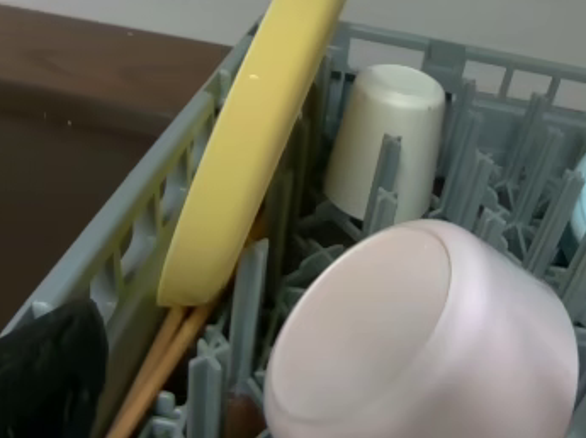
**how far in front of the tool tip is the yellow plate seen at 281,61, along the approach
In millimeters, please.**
102 mm from the fingertips.

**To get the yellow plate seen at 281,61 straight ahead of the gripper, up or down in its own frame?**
Move the gripper up.

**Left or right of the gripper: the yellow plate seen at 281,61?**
That's left.

